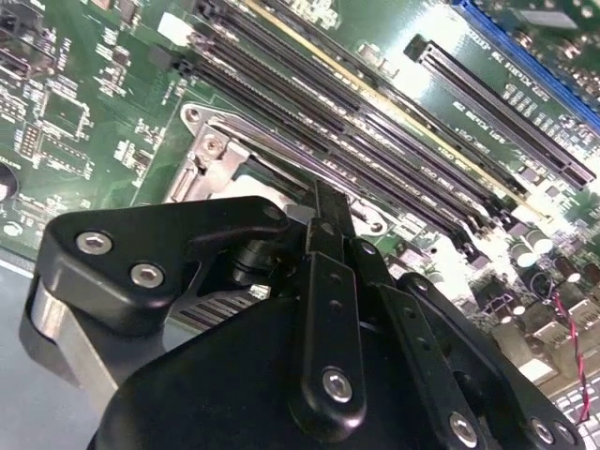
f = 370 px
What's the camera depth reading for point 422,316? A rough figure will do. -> 9 centimeters
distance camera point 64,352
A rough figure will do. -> 7 centimeters
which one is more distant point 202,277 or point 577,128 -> point 577,128
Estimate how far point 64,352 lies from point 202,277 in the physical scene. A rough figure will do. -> 4 centimeters
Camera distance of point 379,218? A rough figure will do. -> 17 centimeters
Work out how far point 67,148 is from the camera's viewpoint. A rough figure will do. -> 16 centimeters
